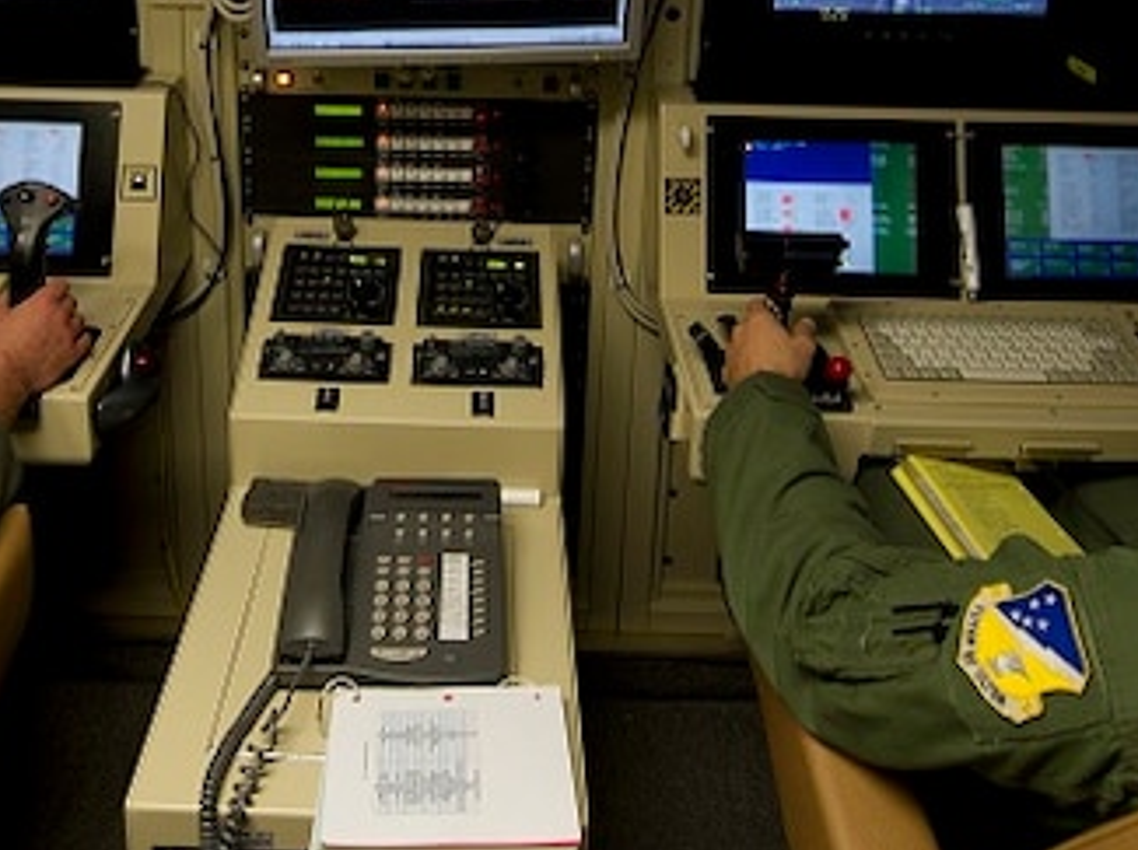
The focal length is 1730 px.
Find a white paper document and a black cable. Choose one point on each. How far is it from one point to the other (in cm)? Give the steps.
White paper document: pixel (449, 781), depth ~ 126.1 cm
Black cable: pixel (232, 837), depth ~ 123.9 cm
Offset across the image ~ 15.9 cm
Depth offset = 126.1 - 123.9 = 2.2 cm
Total distance = sqrt(offset across the image**2 + depth offset**2) = sqrt(15.9**2 + 2.2**2) = 16.1 cm
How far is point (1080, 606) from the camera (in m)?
1.160
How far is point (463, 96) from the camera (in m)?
2.036
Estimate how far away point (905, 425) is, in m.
1.658
